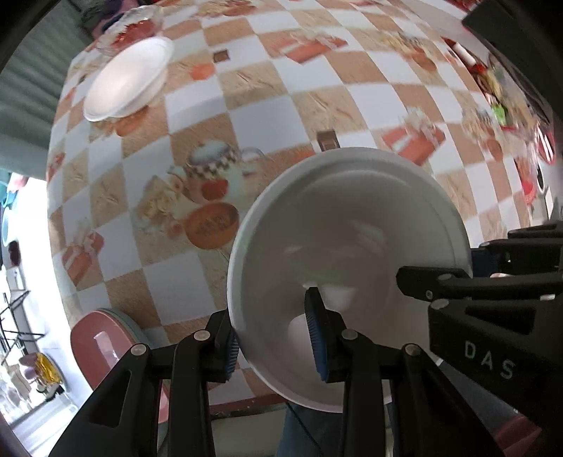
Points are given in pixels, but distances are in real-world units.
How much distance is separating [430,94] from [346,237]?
10.52 inches

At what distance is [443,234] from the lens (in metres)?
0.094

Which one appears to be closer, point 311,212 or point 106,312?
point 311,212

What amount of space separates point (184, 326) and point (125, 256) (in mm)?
98

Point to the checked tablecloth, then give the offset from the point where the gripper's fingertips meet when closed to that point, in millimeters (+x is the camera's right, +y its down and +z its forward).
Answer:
(267,116), offset (-10, -155, 60)

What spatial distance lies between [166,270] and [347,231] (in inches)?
6.62

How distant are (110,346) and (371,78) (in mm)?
455

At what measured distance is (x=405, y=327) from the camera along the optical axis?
4.54 inches

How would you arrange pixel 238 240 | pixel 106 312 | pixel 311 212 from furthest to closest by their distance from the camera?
pixel 106 312 → pixel 311 212 → pixel 238 240

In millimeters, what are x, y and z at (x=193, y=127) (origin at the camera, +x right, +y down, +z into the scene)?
(-87, -114, 191)

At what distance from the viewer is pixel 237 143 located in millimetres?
191

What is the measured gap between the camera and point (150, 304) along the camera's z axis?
191mm

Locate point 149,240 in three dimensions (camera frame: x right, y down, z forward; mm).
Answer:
(-129, 2, 191)

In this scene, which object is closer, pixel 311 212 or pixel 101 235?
pixel 311 212

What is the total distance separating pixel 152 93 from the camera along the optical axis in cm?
17.1

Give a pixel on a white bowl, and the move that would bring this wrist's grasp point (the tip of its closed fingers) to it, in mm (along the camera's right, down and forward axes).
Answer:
(352, 229), offset (42, -40, -13)

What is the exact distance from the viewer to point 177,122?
0.627 feet

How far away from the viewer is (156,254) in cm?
19.1

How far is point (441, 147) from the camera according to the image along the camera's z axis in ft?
0.618
